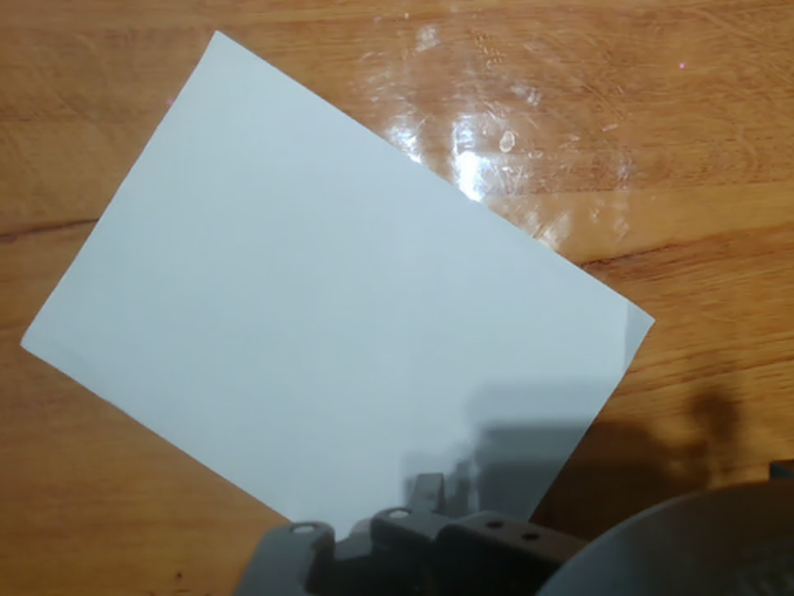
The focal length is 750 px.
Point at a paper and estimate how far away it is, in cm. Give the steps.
Pixel: (320, 320)
Edge pixels: (119, 189), (557, 472)
Apparent span = sqrt((557 - 119)**2 + (472 - 189)**2) = 521 px
Actual span ~ 29.7 cm
Depth = focal length * actual span / apparent span = 750 * 29.7 / 521 = 42.8 cm
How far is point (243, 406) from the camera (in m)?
0.430
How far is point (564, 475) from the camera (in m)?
0.430
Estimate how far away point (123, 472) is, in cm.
43.1
